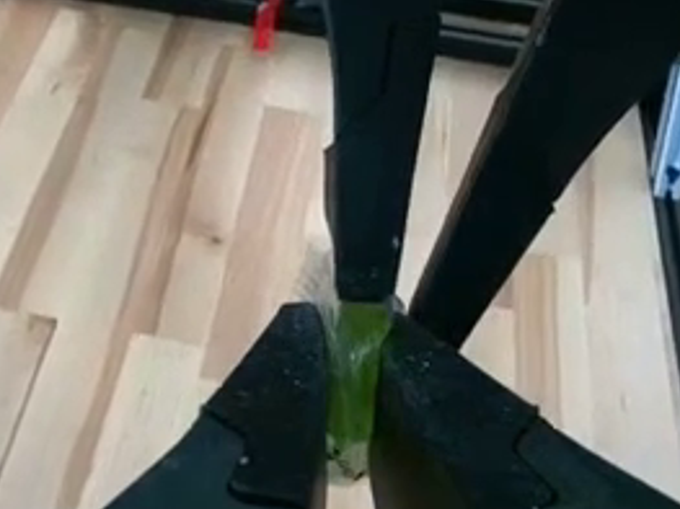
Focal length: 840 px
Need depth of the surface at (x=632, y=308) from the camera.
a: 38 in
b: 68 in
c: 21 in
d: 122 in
c
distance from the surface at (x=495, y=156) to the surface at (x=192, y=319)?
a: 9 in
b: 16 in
b
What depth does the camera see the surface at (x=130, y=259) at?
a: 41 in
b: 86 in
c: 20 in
c
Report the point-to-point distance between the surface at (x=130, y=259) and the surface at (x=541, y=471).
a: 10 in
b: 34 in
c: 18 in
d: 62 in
c
